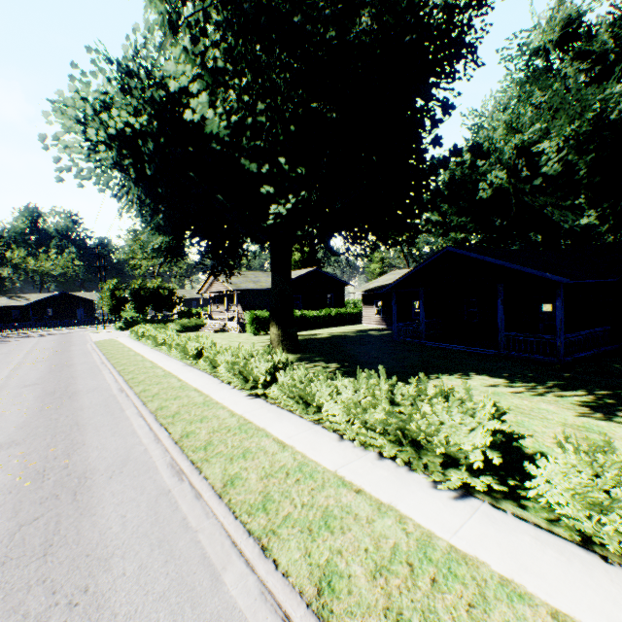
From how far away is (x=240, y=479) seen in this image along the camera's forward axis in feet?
18.9

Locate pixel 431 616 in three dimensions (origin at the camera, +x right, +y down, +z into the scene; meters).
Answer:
(1.23, 3.13, 3.18)

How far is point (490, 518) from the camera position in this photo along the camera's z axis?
14.8ft

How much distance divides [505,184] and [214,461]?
30.5 m

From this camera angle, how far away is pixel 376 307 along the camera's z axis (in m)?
34.0

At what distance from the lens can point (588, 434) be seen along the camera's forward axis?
703 cm

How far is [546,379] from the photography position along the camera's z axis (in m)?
11.3

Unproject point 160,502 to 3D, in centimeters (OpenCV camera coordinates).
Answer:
(-260, 332, 539)

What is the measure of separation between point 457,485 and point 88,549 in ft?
18.8

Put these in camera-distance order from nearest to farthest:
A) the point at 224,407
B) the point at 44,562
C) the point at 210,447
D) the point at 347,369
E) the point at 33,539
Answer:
the point at 44,562
the point at 33,539
the point at 210,447
the point at 224,407
the point at 347,369

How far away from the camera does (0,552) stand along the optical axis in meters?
4.43

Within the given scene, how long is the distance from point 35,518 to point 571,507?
8156 mm

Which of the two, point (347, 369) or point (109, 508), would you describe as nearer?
point (109, 508)

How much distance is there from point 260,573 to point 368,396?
4.04 meters

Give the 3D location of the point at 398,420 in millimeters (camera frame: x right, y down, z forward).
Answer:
(1715, 2131, 6062)

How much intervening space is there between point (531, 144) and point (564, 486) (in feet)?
105

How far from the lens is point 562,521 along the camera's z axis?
4148mm

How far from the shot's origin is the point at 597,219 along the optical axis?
25.2m

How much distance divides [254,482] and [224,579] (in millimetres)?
1817

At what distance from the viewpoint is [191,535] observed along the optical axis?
461cm

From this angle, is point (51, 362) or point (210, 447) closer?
point (210, 447)

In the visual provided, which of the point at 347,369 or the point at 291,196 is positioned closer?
the point at 291,196

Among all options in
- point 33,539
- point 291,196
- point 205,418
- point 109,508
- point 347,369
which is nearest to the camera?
point 33,539
